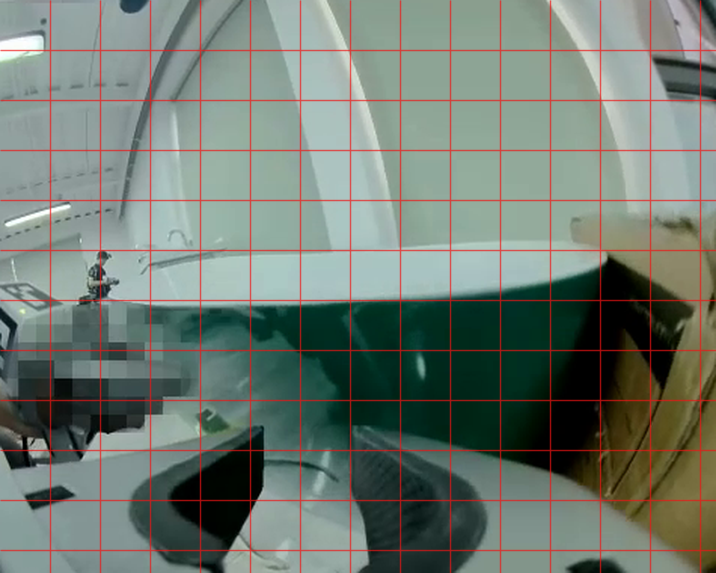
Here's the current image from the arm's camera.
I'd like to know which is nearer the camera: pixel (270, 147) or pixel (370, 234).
Pixel (370, 234), I think.
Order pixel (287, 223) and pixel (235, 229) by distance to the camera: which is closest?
Going with pixel (287, 223).
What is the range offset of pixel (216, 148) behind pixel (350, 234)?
Roughly 420 mm.
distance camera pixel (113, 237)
Somewhere near 2801 mm.
